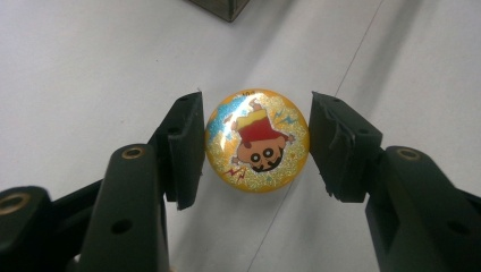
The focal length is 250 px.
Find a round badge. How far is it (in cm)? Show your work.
Position in the image: (255, 130)
Endpoints: (257, 88), (257, 192)
Size in the image = 192 - 88 = 104 px
Physical size: about 4.0 cm
Depth = focal length * physical size / size in the image = 250 * 4.0 / 104 = 9.6 cm
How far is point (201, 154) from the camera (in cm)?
9.6
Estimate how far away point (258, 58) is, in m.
0.145
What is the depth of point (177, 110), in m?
0.091
